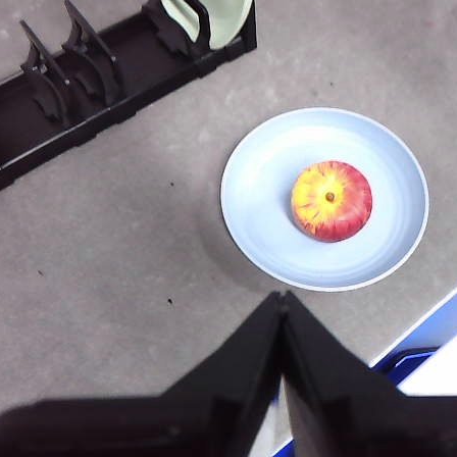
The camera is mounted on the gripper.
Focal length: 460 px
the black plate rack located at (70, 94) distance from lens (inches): 18
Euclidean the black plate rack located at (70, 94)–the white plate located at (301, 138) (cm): 23
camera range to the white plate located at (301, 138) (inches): 19
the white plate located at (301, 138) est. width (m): 0.20
